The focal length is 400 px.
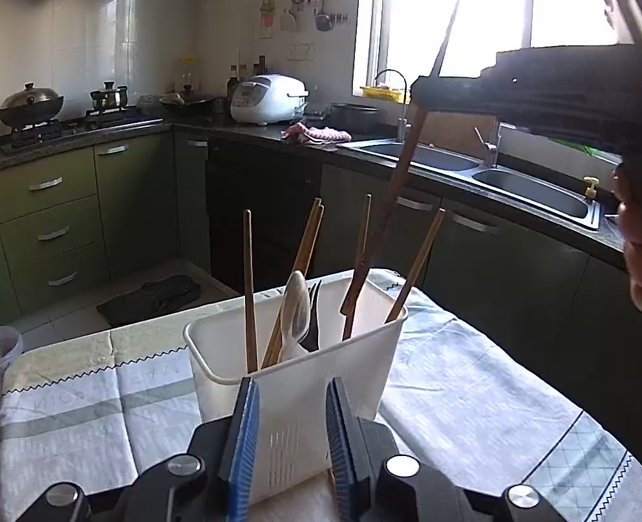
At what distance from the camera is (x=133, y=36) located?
5.926 ft

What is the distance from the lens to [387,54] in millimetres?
1635

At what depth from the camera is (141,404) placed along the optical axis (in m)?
0.358

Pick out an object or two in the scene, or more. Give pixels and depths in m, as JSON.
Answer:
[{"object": "pale spoon", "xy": [295, 310], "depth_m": 0.260}, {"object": "pale patterned tablecloth", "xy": [68, 425], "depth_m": 0.314}, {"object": "white plastic utensil caddy", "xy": [294, 380], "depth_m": 0.223}]

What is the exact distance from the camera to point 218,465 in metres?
0.079

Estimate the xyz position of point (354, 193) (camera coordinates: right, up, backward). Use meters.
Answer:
(0.099, 0.200, -1.159)

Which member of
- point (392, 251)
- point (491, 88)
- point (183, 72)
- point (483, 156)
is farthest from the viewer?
point (183, 72)

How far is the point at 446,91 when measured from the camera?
191 mm

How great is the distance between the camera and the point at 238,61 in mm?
1940

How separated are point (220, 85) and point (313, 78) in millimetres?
598

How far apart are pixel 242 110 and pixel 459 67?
3.010 ft

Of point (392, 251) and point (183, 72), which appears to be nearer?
point (392, 251)

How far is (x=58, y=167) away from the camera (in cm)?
132.4

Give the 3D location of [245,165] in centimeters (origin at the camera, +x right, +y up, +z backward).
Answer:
(-27.5, 35.7, -143.1)

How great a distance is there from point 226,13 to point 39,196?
56.51 inches

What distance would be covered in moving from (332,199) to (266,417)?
1.038 m

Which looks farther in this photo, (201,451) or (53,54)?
(53,54)

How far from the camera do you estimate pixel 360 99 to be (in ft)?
5.514
